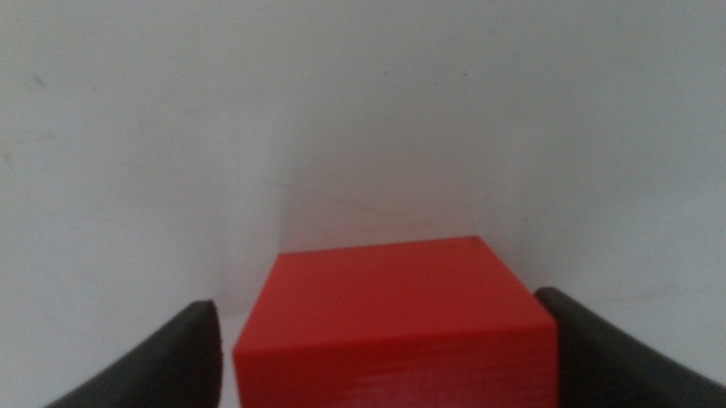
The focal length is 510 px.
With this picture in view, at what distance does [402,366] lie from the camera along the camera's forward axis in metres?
0.09

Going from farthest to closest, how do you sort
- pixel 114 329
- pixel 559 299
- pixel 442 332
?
1. pixel 114 329
2. pixel 559 299
3. pixel 442 332

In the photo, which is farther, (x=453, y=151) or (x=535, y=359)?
(x=453, y=151)

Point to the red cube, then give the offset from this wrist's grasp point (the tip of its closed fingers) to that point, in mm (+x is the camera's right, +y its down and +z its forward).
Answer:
(390, 323), offset (0, -8, -30)

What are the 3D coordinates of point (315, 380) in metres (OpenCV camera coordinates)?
(-0.009, 0.028, 0.084)

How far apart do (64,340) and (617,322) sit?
0.14 m

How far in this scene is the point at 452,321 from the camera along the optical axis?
8.9cm

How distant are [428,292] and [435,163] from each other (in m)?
0.04

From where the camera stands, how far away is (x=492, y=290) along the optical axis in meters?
0.10

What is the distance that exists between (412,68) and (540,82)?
1.20 inches

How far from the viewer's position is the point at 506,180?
0.13 meters

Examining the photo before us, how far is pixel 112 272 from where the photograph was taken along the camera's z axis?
0.13 meters

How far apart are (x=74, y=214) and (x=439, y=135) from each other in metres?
0.09

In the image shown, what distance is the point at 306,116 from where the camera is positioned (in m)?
0.12

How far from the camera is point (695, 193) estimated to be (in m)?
0.13

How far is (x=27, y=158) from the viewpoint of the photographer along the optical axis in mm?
122

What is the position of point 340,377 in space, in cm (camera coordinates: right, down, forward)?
(-0.5, 2.8, 8.4)

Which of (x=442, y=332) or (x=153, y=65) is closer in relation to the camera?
(x=442, y=332)
